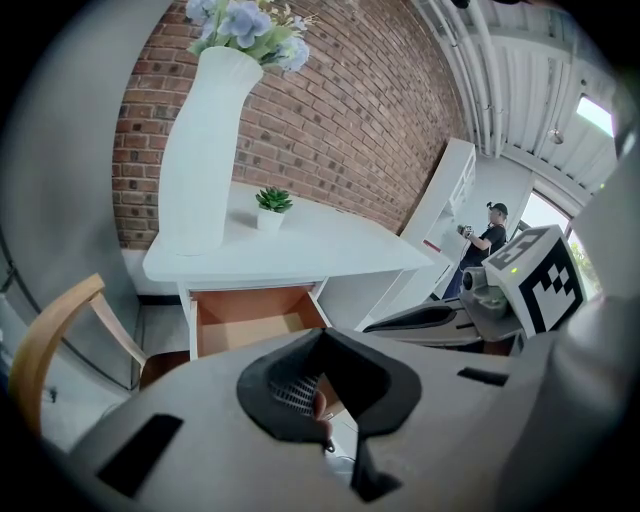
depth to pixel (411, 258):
64.7 cm
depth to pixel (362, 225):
80.0 cm
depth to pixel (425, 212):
134.1 cm
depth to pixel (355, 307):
94.7 cm
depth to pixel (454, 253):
170.4 cm
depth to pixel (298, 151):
64.8 cm
